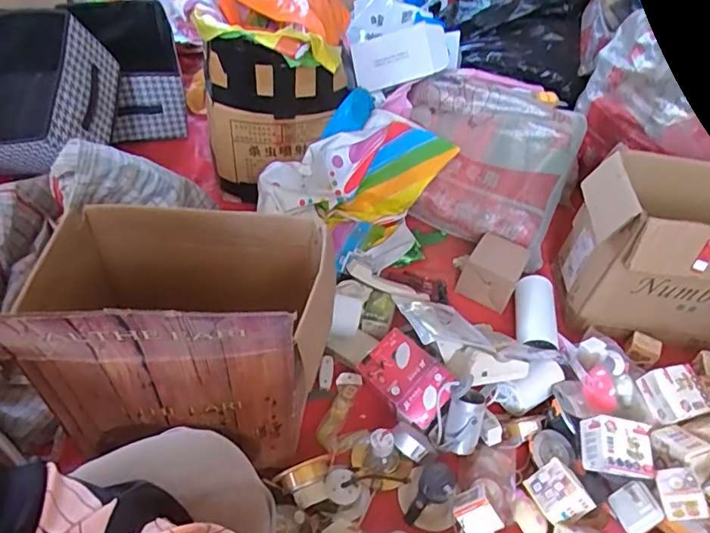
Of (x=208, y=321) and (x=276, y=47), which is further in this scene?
(x=276, y=47)

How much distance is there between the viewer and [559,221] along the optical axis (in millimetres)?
1286

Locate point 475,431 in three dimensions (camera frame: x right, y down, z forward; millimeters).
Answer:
(192, 262, 829)

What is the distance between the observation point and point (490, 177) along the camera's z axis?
114.7 cm

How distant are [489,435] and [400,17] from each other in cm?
128.1

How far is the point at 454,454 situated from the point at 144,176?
74.9 cm

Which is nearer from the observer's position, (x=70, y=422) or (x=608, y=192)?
(x=70, y=422)

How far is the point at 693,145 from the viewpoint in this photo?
1222 millimetres

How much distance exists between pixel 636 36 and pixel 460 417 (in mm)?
991

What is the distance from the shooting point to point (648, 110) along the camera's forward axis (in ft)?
4.04

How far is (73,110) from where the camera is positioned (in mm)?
1108

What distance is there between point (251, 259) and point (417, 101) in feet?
2.38

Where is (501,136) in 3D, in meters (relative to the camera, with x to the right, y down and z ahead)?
(0.333, -0.295, 1.183)

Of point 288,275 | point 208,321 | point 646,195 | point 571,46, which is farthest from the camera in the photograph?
point 571,46

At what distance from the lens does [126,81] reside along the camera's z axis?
134.9cm

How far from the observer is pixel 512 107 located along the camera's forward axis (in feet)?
3.84

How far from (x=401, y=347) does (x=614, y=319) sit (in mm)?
467

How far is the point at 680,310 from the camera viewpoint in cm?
101.1

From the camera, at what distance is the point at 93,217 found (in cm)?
70.2

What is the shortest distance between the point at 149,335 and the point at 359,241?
668 millimetres

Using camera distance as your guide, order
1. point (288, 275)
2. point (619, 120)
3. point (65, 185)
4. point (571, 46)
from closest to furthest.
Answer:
1. point (288, 275)
2. point (65, 185)
3. point (619, 120)
4. point (571, 46)

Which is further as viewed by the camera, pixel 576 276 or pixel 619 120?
pixel 619 120

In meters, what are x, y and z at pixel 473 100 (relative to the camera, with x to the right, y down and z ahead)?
(0.270, -0.378, 1.184)
